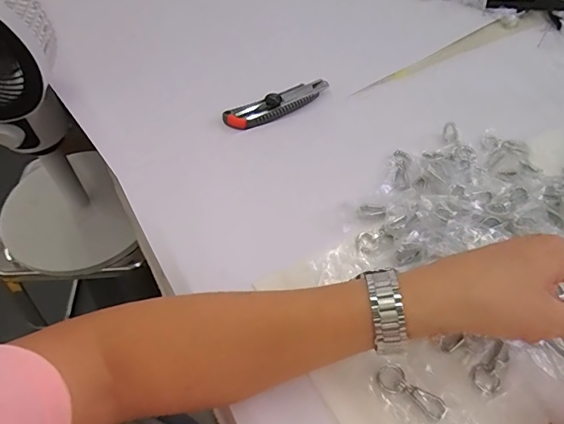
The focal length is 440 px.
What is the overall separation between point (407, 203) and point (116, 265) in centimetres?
55.2

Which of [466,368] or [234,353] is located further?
[466,368]

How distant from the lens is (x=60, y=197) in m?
0.845

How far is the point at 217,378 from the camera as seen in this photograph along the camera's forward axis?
314 mm

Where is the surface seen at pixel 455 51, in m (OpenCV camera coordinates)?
(0.255, -0.236, 0.652)

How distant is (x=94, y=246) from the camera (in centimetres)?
79.5

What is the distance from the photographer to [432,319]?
290 mm

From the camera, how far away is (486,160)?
522 millimetres

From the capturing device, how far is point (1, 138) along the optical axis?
0.617 meters

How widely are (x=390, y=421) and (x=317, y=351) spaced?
0.289 ft

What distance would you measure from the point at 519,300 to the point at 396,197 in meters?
0.202

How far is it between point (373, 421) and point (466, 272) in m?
0.141

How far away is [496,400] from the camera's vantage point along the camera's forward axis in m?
0.356

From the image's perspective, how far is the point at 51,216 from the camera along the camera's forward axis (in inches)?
32.41

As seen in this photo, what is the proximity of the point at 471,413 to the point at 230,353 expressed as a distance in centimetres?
19.8

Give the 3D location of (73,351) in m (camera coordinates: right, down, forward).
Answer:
(-0.148, 0.099, 0.315)

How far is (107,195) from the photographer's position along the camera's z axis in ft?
2.755

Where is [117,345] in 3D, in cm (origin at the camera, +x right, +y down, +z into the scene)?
(-11.6, 9.4, 31.3)

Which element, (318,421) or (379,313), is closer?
(379,313)

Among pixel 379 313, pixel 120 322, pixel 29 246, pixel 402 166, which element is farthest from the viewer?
pixel 29 246

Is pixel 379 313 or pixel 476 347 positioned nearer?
pixel 379 313

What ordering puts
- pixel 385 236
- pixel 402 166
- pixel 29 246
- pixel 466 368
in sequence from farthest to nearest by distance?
1. pixel 29 246
2. pixel 402 166
3. pixel 385 236
4. pixel 466 368

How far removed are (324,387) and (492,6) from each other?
687 millimetres
